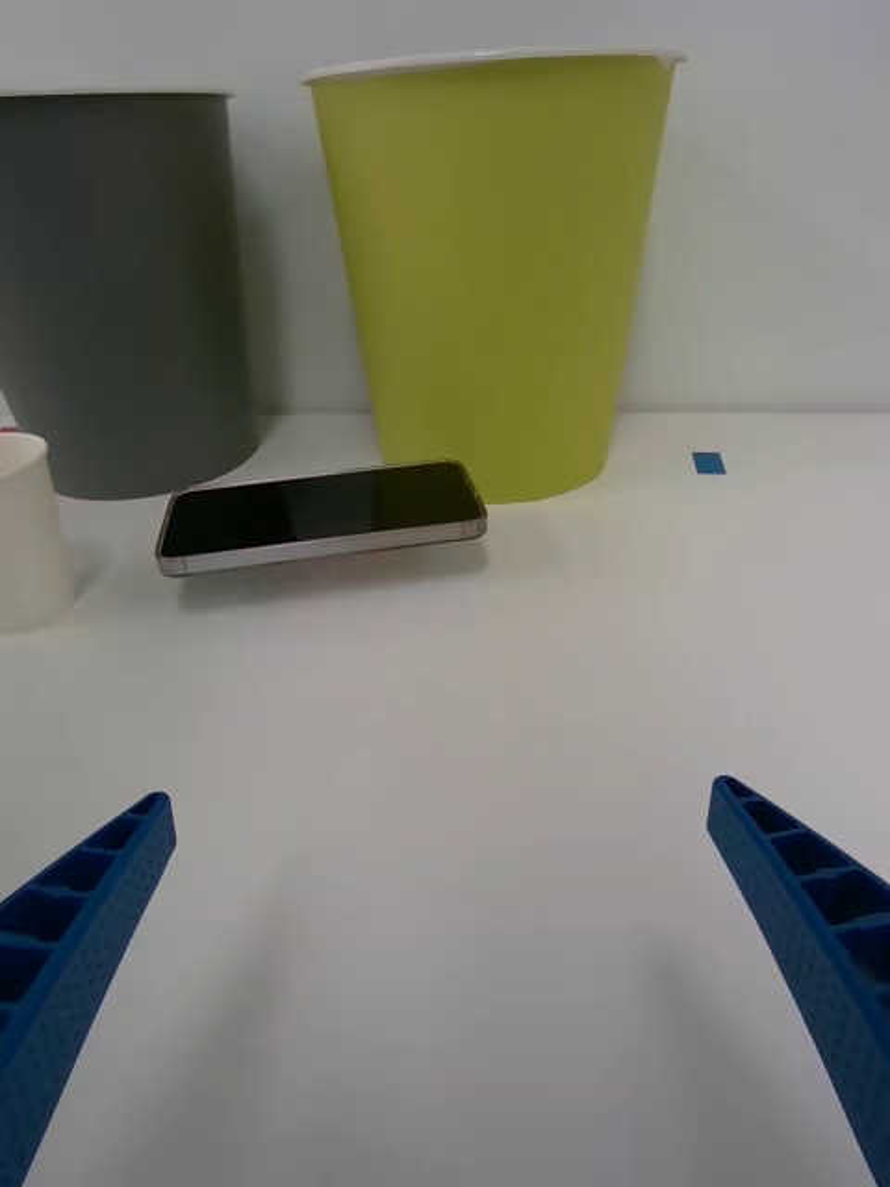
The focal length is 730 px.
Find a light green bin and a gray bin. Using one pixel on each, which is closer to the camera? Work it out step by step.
Light green bin: at (492, 280), depth ~ 37.6 cm
Gray bin: at (115, 295), depth ~ 41.8 cm
Comparison: 37.6 < 41.8
Answer: light green bin
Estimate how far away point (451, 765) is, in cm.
27.2
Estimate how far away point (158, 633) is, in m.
0.355
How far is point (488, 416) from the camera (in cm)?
42.2
